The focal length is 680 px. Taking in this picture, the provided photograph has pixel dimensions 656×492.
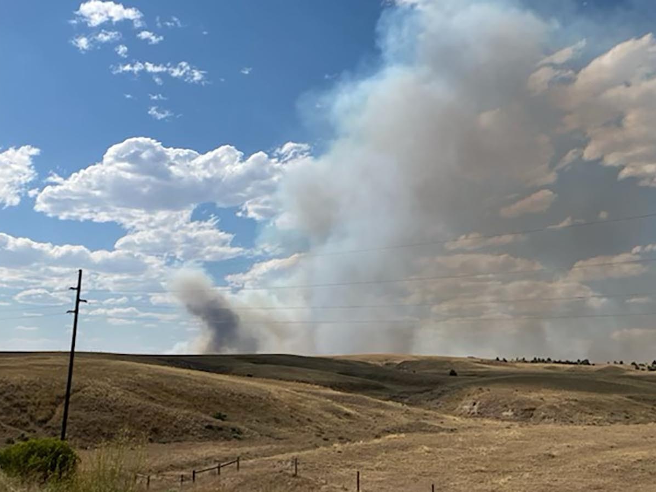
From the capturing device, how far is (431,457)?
43826 mm

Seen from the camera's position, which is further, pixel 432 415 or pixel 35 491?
pixel 432 415

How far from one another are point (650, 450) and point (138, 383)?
43961mm

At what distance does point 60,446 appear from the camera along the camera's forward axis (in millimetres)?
22791

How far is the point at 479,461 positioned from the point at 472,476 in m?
5.50

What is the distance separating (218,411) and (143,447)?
47.8 metres

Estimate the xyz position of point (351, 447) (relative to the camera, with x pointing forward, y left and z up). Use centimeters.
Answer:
(4800, -170, -1431)

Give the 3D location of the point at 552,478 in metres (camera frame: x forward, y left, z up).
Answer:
(36.27, -12.19, -12.61)

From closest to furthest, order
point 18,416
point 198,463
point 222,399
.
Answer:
1. point 198,463
2. point 18,416
3. point 222,399

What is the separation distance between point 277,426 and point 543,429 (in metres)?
24.0

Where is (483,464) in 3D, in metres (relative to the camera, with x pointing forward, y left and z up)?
(40.92, -9.48, -13.35)

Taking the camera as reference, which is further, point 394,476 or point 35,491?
point 394,476

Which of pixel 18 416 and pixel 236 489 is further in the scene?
pixel 18 416

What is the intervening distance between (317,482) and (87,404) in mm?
28523

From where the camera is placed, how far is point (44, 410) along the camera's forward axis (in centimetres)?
5424

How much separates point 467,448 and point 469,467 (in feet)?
28.1

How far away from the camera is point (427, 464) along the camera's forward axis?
41.2 metres

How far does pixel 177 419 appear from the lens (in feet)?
182

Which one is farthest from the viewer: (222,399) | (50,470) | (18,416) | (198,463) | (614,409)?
(614,409)

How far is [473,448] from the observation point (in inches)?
1892

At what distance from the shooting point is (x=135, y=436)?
51.0m

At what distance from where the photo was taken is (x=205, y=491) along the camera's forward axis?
983 inches

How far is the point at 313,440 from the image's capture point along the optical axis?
174 feet
